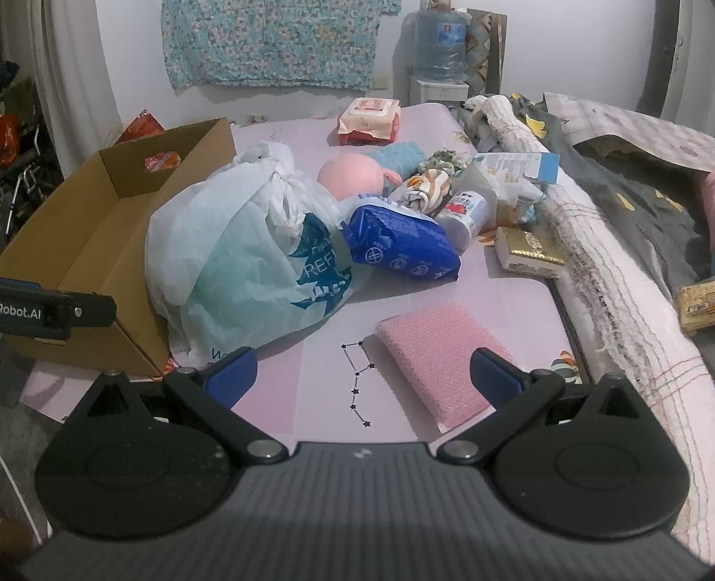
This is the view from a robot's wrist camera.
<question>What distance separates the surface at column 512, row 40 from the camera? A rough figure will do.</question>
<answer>Approx. 1404 mm.</answer>
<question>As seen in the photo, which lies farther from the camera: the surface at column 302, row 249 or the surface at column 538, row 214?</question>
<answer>The surface at column 538, row 214.</answer>
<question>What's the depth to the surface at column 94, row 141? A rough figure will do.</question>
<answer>Approx. 1206 mm.</answer>
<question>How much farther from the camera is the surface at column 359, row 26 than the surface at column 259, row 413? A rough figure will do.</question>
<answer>Approx. 1204 mm.</answer>
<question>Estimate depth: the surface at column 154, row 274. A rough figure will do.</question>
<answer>Approx. 247 mm.</answer>
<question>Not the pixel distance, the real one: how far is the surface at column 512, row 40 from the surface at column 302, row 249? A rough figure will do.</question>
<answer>Approx. 1909 mm.</answer>
